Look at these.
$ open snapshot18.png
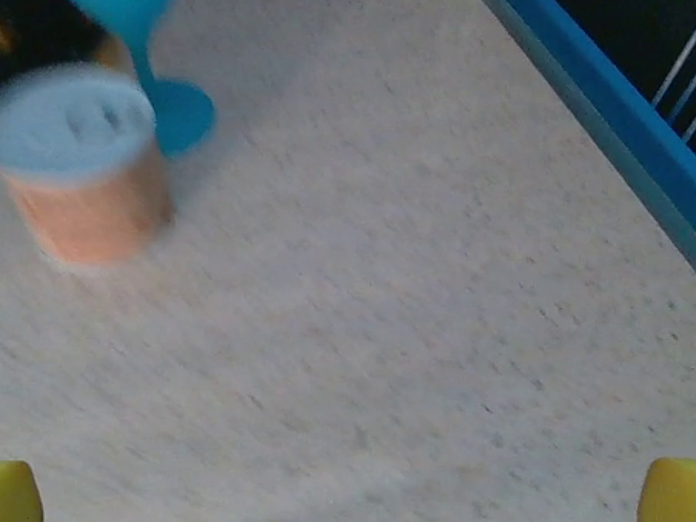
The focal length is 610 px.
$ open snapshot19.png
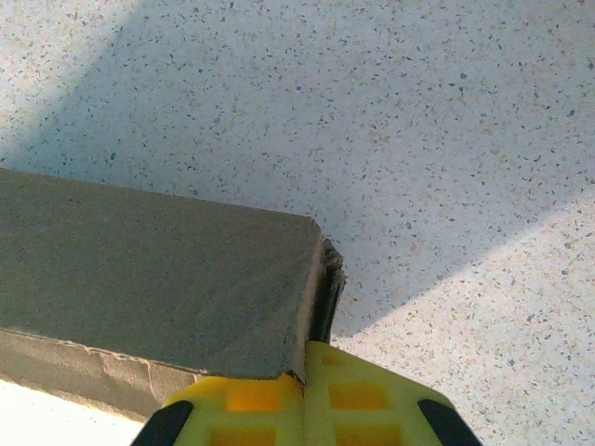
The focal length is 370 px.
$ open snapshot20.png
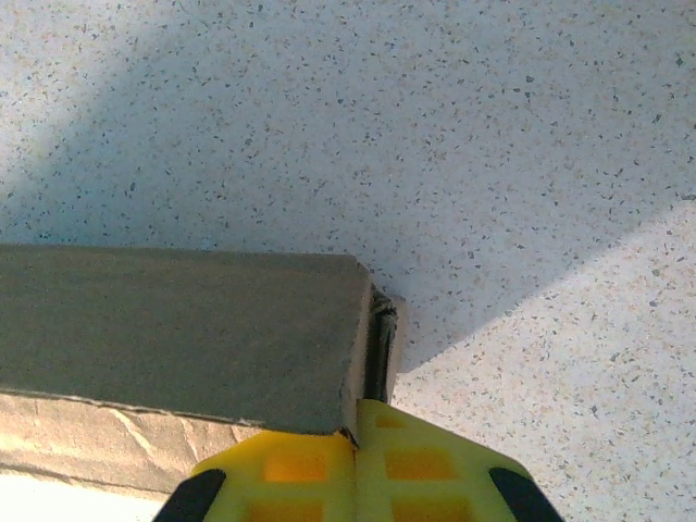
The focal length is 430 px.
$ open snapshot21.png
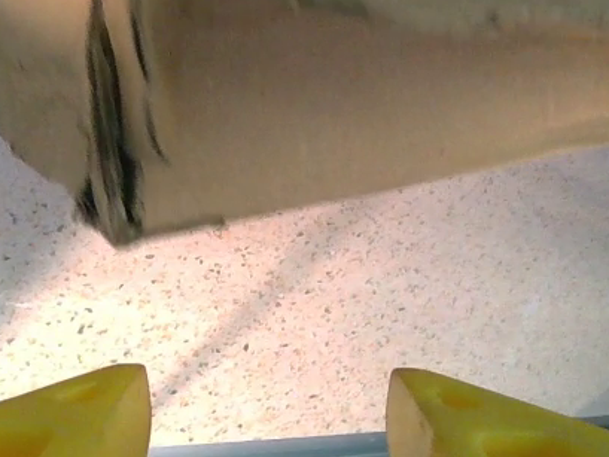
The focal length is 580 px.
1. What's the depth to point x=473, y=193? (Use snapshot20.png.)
Approx. 248 mm.
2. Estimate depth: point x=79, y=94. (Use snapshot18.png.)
Approx. 283 mm.
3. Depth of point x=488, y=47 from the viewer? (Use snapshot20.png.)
Approx. 245 mm.
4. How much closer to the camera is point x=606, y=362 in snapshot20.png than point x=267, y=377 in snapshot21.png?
121 mm.
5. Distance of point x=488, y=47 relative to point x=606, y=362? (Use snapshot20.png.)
Approx. 193 mm.
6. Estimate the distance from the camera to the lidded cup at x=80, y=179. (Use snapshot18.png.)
Approx. 249 mm.
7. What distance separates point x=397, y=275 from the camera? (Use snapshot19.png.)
Approx. 246 mm.
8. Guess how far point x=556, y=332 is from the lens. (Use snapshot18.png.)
Approx. 295 mm.
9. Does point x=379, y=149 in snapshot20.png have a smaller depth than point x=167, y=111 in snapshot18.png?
Yes.
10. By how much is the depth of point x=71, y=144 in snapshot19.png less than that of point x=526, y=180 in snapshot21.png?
173 mm.
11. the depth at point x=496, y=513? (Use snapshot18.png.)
Approx. 239 mm.
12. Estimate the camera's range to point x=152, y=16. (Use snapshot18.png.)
Approx. 301 mm.
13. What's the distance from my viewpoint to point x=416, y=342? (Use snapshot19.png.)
Approx. 245 mm.
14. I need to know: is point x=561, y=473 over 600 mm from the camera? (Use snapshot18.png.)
No.
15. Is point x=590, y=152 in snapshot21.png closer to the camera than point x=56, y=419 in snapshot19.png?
No.
